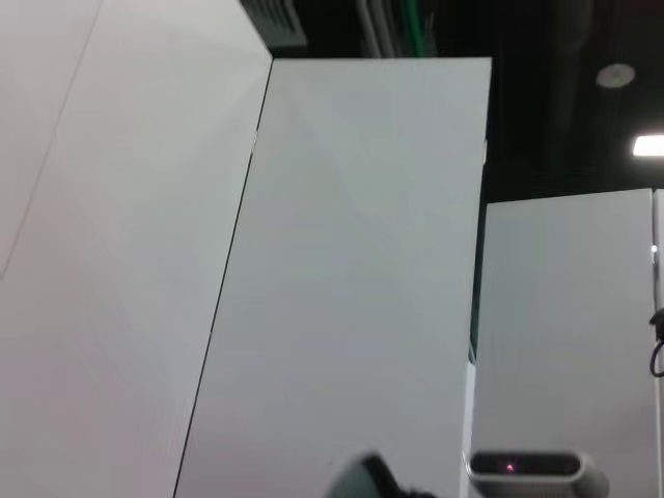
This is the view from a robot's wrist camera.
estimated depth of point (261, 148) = 1072 mm.
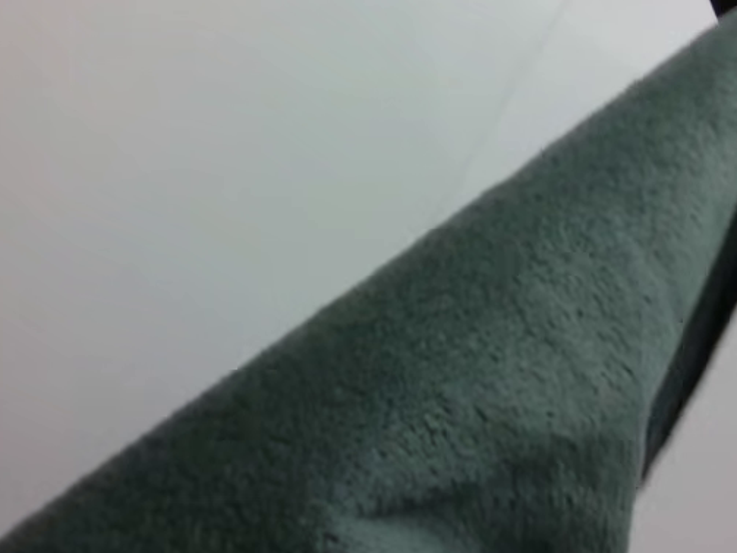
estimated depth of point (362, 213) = 675 mm.
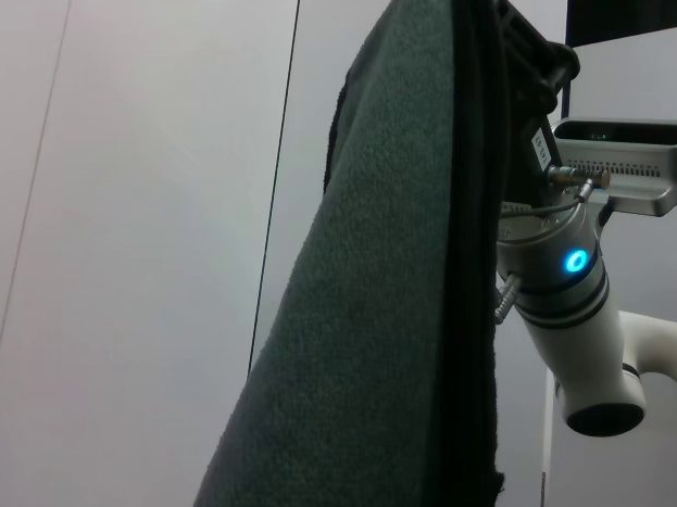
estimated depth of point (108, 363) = 663 mm.
